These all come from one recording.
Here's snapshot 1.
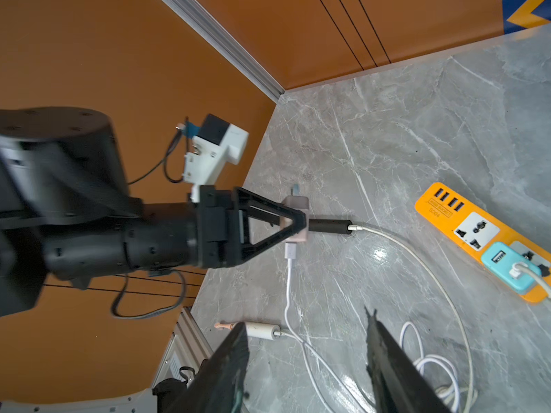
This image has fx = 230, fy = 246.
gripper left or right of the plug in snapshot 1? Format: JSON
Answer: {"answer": "left"}
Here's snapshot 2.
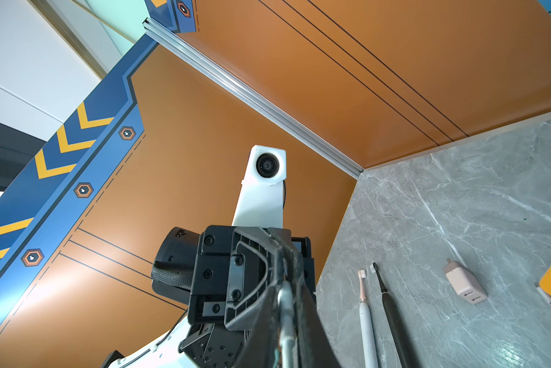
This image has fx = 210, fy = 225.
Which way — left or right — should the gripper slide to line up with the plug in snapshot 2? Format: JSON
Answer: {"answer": "right"}
